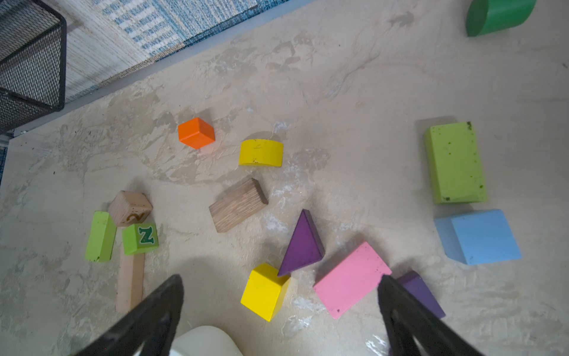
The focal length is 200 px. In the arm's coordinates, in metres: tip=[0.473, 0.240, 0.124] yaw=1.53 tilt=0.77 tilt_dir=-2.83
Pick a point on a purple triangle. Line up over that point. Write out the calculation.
Purple triangle: at (303, 243)
Spot straight below the gripper: (312, 266)
Offset right in the image ≈ -0.007 m
Offset up in the image ≈ 0.016 m
Image right, in the arm's axes = (cos(yaw), sin(yaw)) = (cos(1.53), sin(1.53)) = (0.041, 0.999)
Image up, in the arm's axes = (-sin(yaw), cos(yaw)) = (-0.999, 0.041)
Move = offset right × image right + offset up × image up = -0.007 × (0.041, 0.999) + 0.016 × (-0.999, 0.041) = (-0.016, -0.006) m
Target = tip + move = (0.473, 0.240) + (-0.016, -0.006) = (0.457, 0.234) m
Length of the move = √((-0.016)² + (-0.006)²) = 0.017 m
Lined up to begin with (within 0.02 m)? 0.017 < 0.02, so yes
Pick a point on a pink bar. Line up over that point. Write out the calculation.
Pink bar: at (350, 279)
Spot straight below the gripper: (312, 266)
Offset right in the image ≈ 0.030 m
Offset up in the image ≈ -0.011 m
Image right, in the arm's axes = (cos(yaw), sin(yaw)) = (cos(1.53), sin(1.53)) = (0.041, 0.999)
Image up, in the arm's axes = (-sin(yaw), cos(yaw)) = (-0.999, 0.041)
Move = offset right × image right + offset up × image up = 0.030 × (0.041, 0.999) + (-0.011) × (-0.999, 0.041) = (0.012, 0.030) m
Target = tip + move = (0.473, 0.240) + (0.012, 0.030) = (0.485, 0.270) m
Length of the move = √(0.012² + 0.030²) = 0.032 m
Lined up to begin with (within 0.02 m)? 0.032 ≥ 0.02, so no
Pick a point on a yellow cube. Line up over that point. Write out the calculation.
Yellow cube: at (265, 291)
Spot straight below the gripper: (312, 266)
Offset right in the image ≈ -0.040 m
Offset up in the image ≈ -0.022 m
Image right, in the arm's axes = (cos(yaw), sin(yaw)) = (cos(1.53), sin(1.53)) = (0.041, 0.999)
Image up, in the arm's axes = (-sin(yaw), cos(yaw)) = (-0.999, 0.041)
Move = offset right × image right + offset up × image up = -0.040 × (0.041, 0.999) + (-0.022) × (-0.999, 0.041) = (0.020, -0.041) m
Target = tip + move = (0.473, 0.240) + (0.020, -0.041) = (0.493, 0.199) m
Length of the move = √(0.020² + (-0.041)²) = 0.046 m
Lined up to begin with (within 0.02 m)? 0.046 ≥ 0.02, so no
